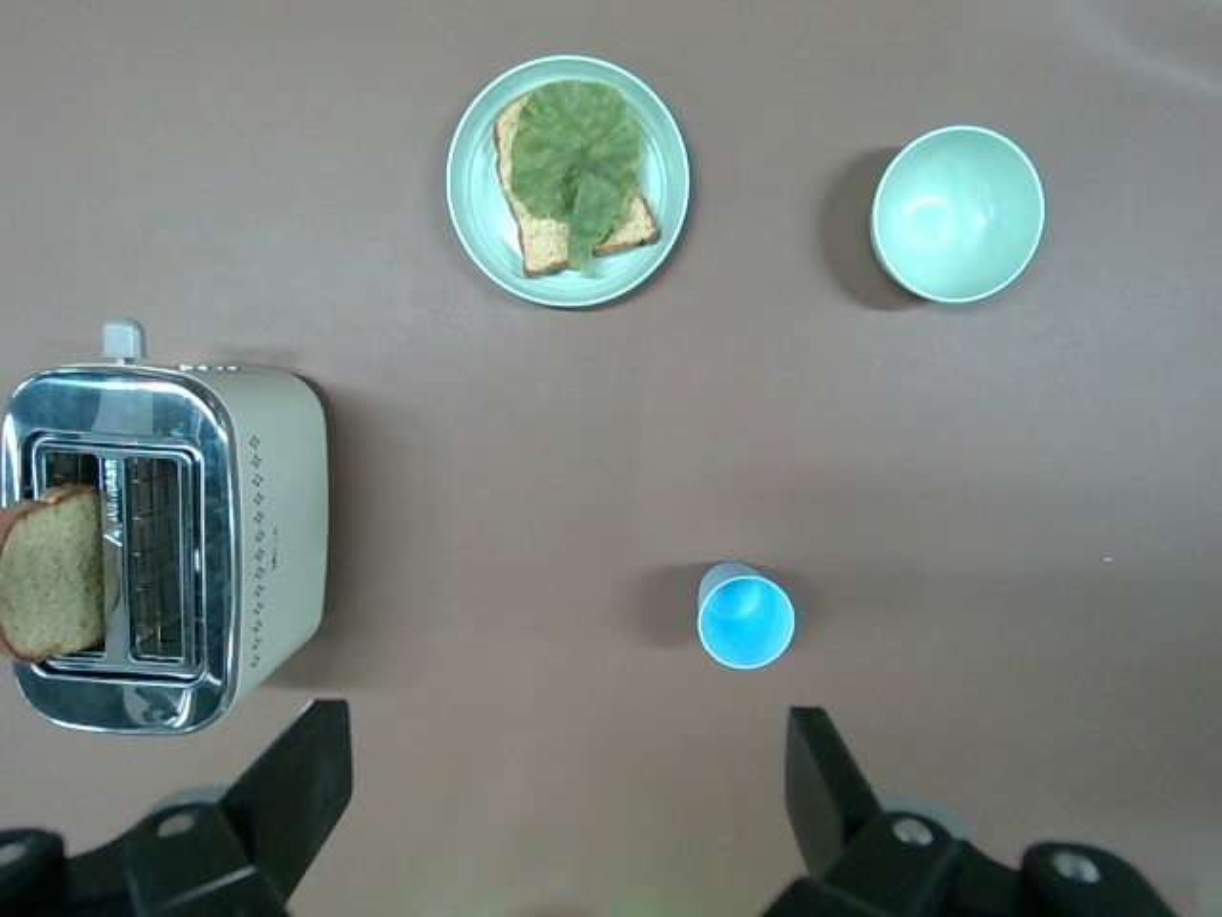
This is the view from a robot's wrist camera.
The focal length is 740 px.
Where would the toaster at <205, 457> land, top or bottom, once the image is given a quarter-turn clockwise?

top

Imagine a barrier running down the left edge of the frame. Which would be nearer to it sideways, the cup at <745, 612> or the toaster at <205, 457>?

the toaster

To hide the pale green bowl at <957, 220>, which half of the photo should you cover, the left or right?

right

